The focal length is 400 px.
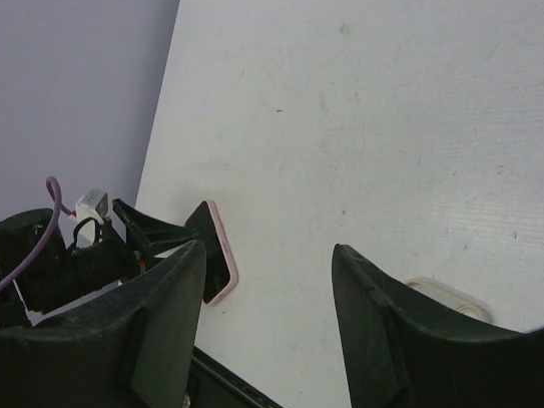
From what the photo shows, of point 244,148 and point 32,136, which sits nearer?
point 244,148

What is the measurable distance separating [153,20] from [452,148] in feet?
2.426

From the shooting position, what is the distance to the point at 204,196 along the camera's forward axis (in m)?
0.622

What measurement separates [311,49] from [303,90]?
55 mm

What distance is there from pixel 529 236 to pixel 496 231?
2.3cm

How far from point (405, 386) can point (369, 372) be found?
0.025 metres

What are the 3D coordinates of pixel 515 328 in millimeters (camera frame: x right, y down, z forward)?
(177, 90, 282)

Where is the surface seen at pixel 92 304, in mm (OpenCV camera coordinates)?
(-39, 22, 86)

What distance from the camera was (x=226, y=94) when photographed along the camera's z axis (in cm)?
63.1

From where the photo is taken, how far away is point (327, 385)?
0.392 metres

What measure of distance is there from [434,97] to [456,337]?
348 mm

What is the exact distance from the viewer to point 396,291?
0.312 feet

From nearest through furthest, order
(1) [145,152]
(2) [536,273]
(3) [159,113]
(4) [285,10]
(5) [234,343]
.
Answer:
(2) [536,273]
(5) [234,343]
(4) [285,10]
(3) [159,113]
(1) [145,152]

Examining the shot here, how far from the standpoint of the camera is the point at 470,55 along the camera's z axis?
0.345 metres

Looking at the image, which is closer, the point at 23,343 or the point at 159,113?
the point at 23,343

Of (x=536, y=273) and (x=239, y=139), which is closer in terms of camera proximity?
(x=536, y=273)

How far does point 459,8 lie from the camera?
1.185 feet

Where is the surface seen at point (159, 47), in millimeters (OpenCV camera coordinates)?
(-247, -343, 863)

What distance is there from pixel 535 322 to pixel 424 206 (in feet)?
0.403

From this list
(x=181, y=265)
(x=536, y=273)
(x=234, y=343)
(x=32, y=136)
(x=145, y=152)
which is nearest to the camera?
(x=181, y=265)

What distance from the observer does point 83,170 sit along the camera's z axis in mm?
787

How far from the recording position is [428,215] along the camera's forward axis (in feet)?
1.140

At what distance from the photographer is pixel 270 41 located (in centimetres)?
56.9
